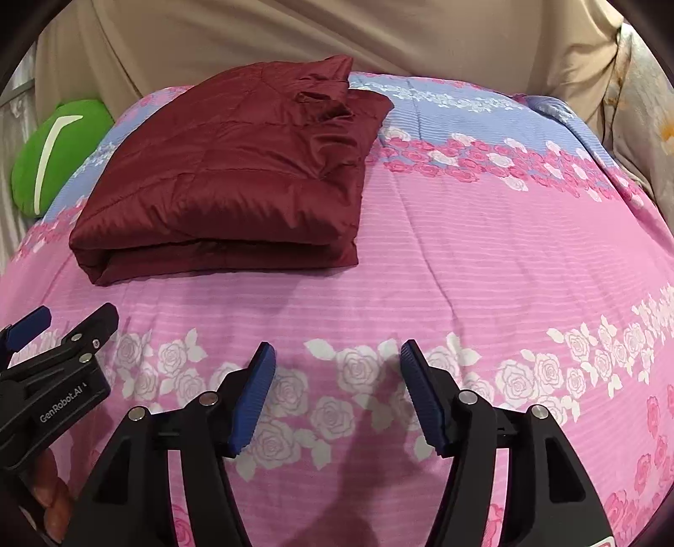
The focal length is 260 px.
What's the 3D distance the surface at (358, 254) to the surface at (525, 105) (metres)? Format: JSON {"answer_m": 0.59}
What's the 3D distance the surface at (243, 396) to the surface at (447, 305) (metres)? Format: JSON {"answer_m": 0.12}
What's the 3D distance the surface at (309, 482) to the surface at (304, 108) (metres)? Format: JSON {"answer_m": 0.24}
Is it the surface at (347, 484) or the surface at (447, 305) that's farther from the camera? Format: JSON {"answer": "surface at (447, 305)"}
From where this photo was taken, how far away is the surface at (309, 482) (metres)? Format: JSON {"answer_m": 0.09}
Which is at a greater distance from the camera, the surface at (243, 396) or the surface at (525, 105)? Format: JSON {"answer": "surface at (525, 105)"}
